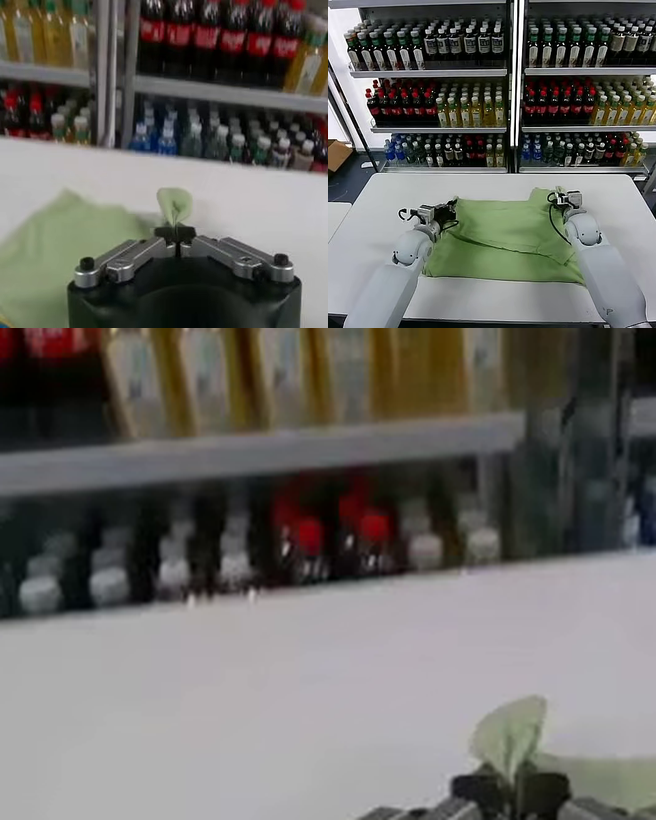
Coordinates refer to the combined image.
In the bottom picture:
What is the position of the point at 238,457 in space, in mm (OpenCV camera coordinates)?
(-91, -123, 893)

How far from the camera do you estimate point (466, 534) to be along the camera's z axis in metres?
1.010

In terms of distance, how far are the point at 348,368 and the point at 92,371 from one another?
0.259 meters

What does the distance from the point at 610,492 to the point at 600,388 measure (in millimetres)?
110

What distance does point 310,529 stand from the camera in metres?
0.956

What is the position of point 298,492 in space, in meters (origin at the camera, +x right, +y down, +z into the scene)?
(-0.034, -0.104, 1.063)

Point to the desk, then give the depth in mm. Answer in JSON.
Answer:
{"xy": [38, 789], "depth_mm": 292}

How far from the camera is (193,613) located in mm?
389

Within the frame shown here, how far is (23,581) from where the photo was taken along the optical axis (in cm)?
102.2

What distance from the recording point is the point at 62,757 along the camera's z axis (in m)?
0.307

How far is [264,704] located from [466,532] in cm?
72.7

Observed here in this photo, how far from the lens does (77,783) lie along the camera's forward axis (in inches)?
11.51

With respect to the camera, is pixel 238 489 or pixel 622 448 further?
pixel 238 489

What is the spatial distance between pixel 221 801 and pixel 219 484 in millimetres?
912

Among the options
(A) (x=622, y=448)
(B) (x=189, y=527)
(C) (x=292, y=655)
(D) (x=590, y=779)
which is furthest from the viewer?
(B) (x=189, y=527)

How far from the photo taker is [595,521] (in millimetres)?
836

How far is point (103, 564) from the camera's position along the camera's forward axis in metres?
1.014

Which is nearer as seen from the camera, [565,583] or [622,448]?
[565,583]
